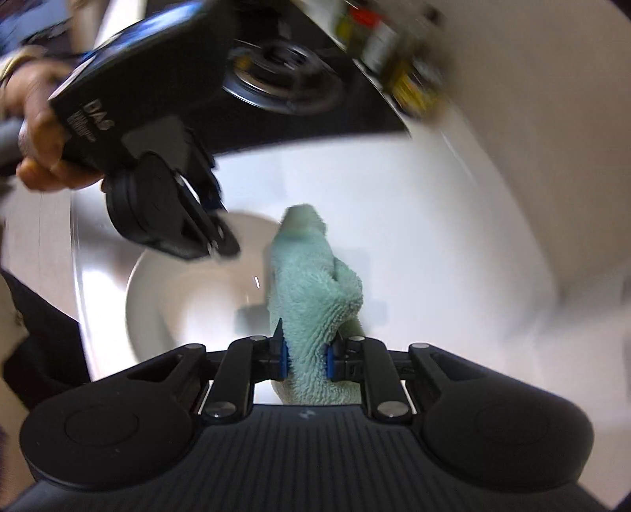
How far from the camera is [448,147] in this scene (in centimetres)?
45.6

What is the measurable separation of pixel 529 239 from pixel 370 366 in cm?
47.7

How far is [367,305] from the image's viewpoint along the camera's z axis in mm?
289

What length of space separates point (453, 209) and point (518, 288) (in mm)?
169

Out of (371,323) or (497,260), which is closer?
(371,323)

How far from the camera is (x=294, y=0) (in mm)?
582

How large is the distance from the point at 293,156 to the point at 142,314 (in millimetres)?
243

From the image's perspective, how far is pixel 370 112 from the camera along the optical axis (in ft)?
1.375

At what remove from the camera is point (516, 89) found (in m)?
0.329

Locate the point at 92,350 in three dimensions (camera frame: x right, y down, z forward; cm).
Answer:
(-18.5, 8.5, 19.8)

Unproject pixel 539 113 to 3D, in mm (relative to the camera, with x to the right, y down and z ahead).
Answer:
(368, -219, 309)

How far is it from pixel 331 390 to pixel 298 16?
75.4 cm

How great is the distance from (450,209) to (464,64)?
0.974 feet

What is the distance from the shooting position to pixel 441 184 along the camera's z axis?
0.403 m

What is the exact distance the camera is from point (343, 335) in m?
0.106

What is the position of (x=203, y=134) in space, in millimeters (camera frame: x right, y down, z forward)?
(-120, -142, 315)

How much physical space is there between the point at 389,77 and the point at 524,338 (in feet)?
1.587

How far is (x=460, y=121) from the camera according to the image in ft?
1.477

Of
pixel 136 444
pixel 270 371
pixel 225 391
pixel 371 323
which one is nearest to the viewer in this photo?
pixel 136 444

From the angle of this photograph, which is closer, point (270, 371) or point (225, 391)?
point (225, 391)

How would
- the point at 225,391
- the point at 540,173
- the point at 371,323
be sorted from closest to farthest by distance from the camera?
the point at 225,391
the point at 371,323
the point at 540,173

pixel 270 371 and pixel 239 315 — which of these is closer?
pixel 270 371

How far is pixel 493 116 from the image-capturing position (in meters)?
0.390
